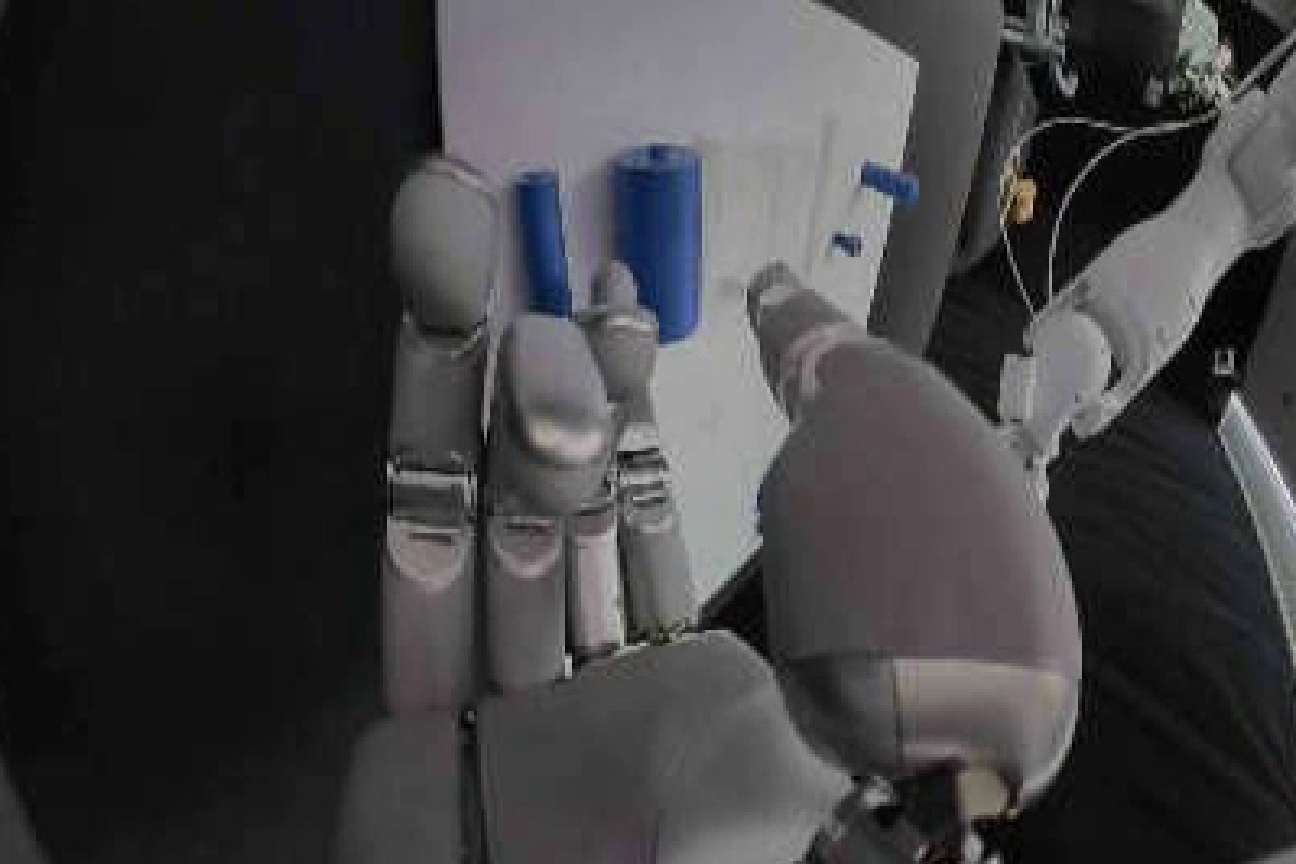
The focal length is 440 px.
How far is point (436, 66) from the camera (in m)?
0.105
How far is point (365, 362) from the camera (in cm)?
12.2
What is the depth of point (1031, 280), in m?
2.282
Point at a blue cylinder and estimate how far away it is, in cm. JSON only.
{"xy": [654, 190], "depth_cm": 14.7}
